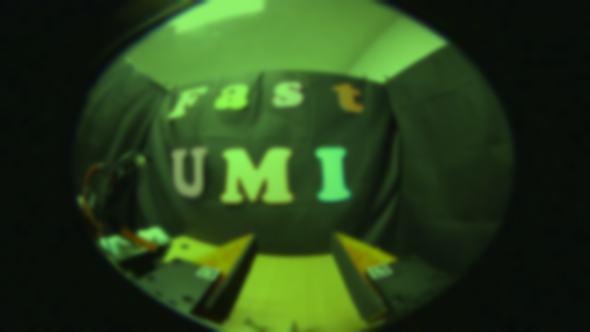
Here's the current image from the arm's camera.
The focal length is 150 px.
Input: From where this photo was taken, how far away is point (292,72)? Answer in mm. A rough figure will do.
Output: 847
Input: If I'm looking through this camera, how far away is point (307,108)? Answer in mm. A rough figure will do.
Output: 794
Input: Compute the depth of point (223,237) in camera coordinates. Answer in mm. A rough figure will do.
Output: 644
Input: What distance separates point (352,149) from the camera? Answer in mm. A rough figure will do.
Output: 767
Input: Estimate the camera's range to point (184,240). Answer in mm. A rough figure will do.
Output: 595
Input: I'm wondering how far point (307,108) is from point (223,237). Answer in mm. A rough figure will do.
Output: 945
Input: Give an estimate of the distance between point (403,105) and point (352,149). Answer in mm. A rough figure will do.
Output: 566
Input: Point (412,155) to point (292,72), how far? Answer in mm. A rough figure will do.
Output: 1018
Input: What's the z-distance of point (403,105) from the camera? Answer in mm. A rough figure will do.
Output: 722
